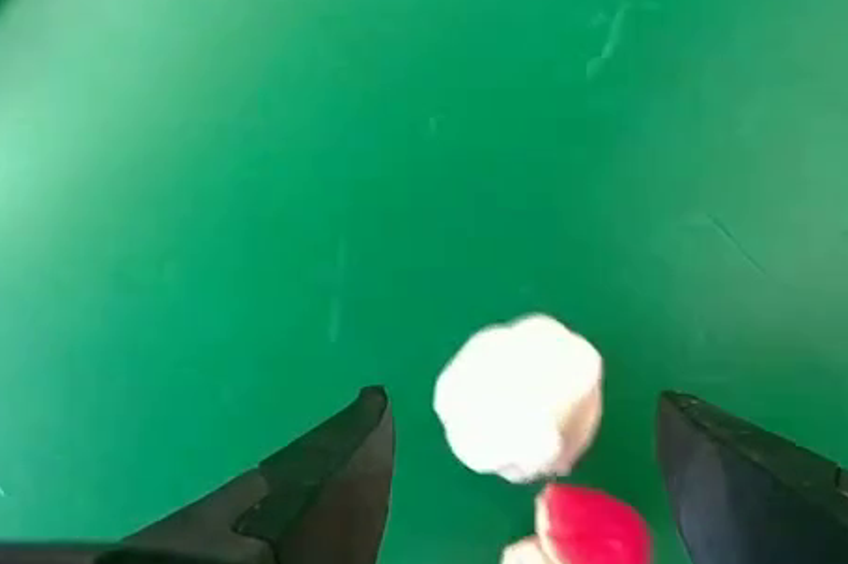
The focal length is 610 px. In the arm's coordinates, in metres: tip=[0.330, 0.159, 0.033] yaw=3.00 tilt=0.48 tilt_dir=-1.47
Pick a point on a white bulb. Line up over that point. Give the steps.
White bulb: pixel (518, 396)
Going straight down, the gripper lands at: (533, 407)
Gap right in the image ≈ -0.003 m
Gap up in the image ≈ 0.003 m
Image right, in the arm's axes = (cos(yaw), sin(yaw)) = (cos(3.00), sin(3.00)) = (-0.990, 0.141)
Image up, in the arm's axes = (-sin(yaw), cos(yaw)) = (-0.141, -0.990)
Move = gap right × image right + gap up × image up = -0.003 × (-0.990, 0.141) + 0.003 × (-0.141, -0.990) = (0.003, -0.003) m
Goal = tip + move = (0.330, 0.159) + (0.003, -0.003) = (0.333, 0.156) m
Length of the move = √(0.003² + (-0.003)²) = 0.004 m
Lined up before moving (within 0.02 m)? 0.004 < 0.02, so yes
